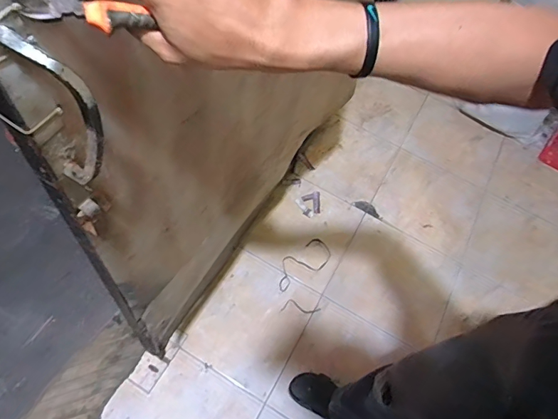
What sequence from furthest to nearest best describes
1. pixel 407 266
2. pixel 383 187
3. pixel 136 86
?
pixel 383 187 > pixel 407 266 > pixel 136 86

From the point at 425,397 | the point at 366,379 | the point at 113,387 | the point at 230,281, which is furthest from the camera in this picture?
the point at 230,281

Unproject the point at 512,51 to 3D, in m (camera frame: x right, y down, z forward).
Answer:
(0.185, -0.125, 0.337)

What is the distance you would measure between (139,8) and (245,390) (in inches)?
46.48

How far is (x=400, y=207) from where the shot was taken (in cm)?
168.8

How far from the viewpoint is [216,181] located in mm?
783

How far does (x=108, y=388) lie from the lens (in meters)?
1.214

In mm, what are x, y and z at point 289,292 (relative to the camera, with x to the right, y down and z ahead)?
(35, 286, 1434)

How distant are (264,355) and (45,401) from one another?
672 mm

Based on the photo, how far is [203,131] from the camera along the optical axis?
63.6 cm

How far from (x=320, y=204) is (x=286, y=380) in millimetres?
660

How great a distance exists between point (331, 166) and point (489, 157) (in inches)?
31.78

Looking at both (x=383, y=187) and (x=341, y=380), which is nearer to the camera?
(x=341, y=380)

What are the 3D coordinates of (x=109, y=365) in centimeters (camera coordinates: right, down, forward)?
(-53.1, 48.7, 127.9)

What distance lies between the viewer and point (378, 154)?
6.221ft

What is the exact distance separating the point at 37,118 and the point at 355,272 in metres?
1.283

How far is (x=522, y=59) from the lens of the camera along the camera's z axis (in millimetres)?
338

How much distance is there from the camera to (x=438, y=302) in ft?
4.860

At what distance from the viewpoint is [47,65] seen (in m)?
0.291

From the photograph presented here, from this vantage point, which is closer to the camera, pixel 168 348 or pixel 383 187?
pixel 168 348

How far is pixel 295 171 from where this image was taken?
1.693 meters

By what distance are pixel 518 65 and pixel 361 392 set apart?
2.893 feet

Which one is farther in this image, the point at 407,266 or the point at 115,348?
the point at 407,266
